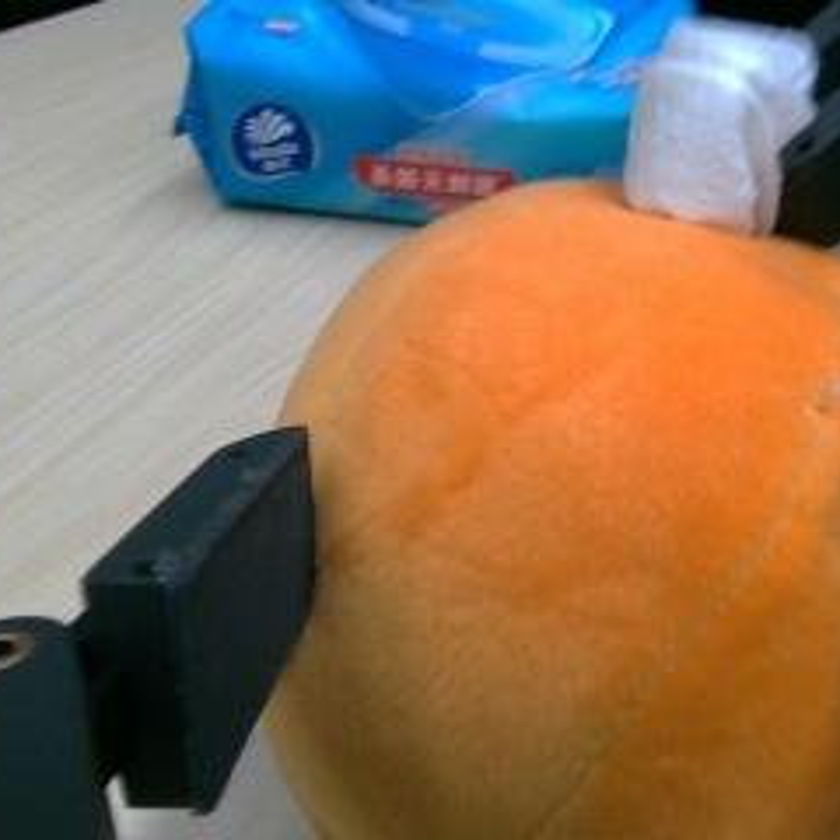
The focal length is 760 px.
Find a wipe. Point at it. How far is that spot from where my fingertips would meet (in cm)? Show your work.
Where the fingertips would meet: at (589, 470), depth ≈ 11.4 cm
Wipe: at (722, 106), depth ≈ 11.5 cm
Ahead = object depth - fingertip depth = 11.5 - 11.4 = 0.1 cm
Right of the fingertips ≈ 2.1 cm
Down from the fingertips ≈ -5.5 cm
Distance = √(ahead² + right² + down²) = √(0.1² + 2.1² + (-5.5)²) = 5.9 cm
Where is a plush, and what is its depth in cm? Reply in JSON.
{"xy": [603, 383], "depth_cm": 8.4}
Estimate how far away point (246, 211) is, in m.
0.308
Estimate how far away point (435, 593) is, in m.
0.080
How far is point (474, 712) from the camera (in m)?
0.076
